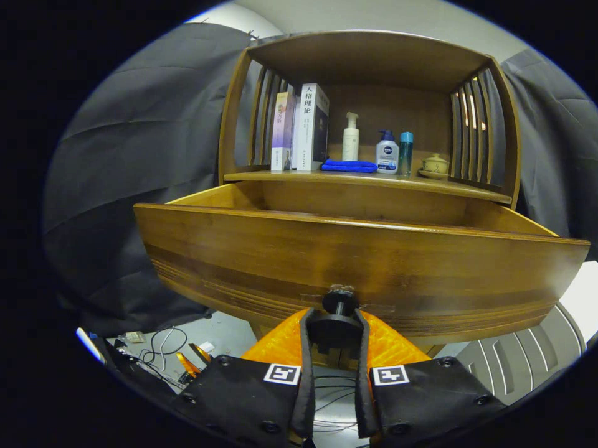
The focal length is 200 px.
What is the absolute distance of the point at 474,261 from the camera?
4.32 inches

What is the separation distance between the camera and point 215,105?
786mm

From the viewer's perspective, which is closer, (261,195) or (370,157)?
(261,195)

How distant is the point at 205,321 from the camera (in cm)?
89.4

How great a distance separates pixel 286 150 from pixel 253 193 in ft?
0.47

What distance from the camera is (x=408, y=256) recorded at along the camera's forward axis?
124mm

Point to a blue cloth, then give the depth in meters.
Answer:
(349, 167), 0.455 meters

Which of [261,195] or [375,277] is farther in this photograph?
[261,195]

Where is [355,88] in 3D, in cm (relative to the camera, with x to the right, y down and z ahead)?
(15.6, -53.4, 52.3)

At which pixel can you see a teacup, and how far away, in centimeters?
(435,165), 43.3 centimeters

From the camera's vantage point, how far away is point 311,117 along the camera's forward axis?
0.41 metres

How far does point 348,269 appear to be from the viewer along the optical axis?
0.14 meters

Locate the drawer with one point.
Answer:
[360, 261]

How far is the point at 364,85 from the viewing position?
0.51 metres

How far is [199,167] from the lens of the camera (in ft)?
2.64

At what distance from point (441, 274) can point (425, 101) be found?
0.68 metres

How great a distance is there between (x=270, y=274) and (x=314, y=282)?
37mm

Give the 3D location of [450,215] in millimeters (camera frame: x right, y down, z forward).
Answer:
(321, -25, 350)

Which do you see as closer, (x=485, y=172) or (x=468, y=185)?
(x=485, y=172)

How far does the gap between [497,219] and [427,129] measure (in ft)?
1.45
